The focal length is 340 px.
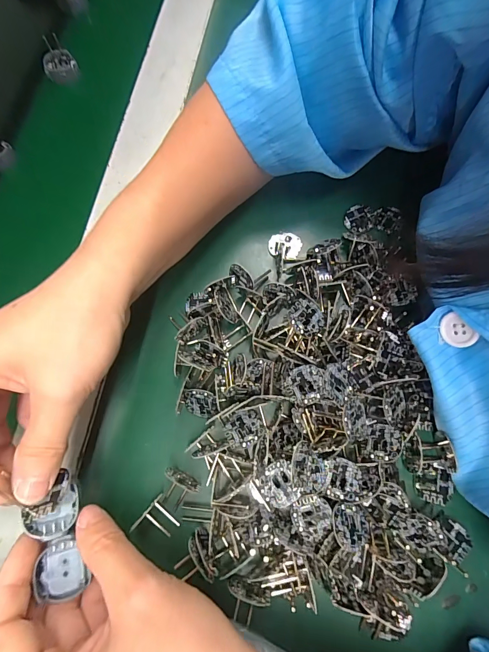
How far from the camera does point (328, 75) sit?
193 mm

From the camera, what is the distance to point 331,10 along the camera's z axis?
0.178m

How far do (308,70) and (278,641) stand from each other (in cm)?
32.2

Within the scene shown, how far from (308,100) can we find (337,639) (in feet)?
1.029

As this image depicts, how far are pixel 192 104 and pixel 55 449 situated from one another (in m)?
0.208

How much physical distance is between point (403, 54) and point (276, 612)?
0.311m

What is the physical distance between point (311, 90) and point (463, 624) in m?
0.319

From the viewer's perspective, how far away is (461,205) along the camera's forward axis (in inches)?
7.15

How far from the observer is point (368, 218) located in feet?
0.846

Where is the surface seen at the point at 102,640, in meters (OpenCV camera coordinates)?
(-0.055, 0.123, 0.132)

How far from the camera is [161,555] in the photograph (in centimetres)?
19.8

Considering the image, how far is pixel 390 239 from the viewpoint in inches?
10.03

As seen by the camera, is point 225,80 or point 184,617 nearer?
point 184,617

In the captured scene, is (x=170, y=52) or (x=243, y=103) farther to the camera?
(x=170, y=52)

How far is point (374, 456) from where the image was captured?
197 millimetres

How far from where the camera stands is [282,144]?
211 millimetres

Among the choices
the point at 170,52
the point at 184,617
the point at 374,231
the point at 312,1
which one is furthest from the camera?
the point at 170,52

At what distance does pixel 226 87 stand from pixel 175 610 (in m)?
0.263

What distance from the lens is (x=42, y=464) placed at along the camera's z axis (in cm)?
15.4

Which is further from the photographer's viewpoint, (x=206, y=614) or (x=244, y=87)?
(x=244, y=87)

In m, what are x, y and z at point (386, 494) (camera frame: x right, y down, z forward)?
(0.080, 0.094, 0.190)

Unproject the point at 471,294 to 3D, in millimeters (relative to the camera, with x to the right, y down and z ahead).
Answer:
(123, -17, 183)

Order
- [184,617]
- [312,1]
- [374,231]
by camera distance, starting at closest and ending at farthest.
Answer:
[184,617], [312,1], [374,231]
